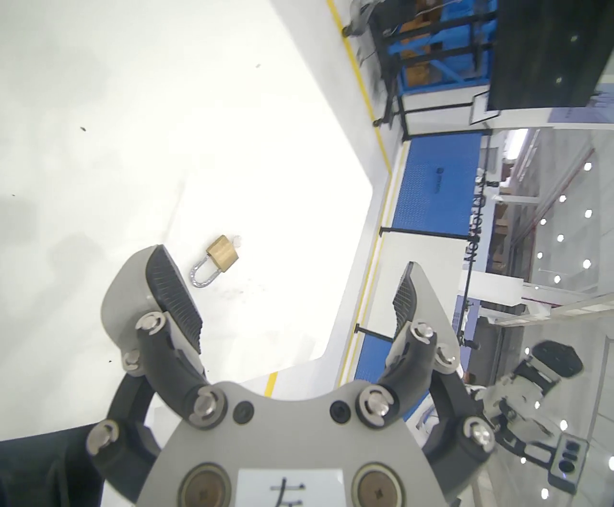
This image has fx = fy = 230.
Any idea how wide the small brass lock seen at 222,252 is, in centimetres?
about 4 centimetres
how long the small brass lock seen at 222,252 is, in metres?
about 0.10 metres
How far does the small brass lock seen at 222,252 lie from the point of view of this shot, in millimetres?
about 325 millimetres
